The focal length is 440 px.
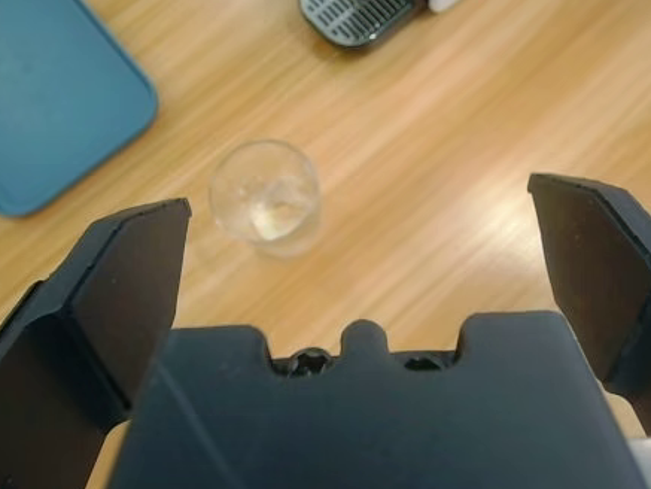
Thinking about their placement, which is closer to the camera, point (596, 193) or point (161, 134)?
point (596, 193)

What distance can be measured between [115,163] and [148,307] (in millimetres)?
333

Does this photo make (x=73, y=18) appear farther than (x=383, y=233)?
Yes

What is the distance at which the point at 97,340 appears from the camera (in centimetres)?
8.7

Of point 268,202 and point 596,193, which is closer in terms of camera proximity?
point 596,193

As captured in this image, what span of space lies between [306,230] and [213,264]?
84mm

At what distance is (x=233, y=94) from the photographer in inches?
15.57

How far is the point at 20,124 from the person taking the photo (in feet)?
1.339

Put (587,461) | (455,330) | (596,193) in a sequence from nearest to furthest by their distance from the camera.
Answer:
(587,461) → (596,193) → (455,330)

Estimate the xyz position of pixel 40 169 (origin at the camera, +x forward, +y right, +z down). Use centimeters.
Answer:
(39.9, -24.2, -6.5)

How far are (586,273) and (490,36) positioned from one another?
0.356 m

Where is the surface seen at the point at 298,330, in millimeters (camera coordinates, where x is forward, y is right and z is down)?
(357, -21, 68)

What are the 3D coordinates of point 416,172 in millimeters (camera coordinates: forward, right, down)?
(367, 77, -61)

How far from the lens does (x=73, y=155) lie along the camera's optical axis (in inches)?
15.67

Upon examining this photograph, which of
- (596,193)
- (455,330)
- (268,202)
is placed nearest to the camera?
(596,193)

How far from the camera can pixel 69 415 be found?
86mm

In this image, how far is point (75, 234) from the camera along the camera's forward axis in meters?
0.389

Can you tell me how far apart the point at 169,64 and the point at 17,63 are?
138 mm

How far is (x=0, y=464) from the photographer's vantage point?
0.070m

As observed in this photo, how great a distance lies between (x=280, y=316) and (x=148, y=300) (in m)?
0.260

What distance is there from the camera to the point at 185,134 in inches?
15.51

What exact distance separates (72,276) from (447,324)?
0.301 meters

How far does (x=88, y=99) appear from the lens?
406 mm
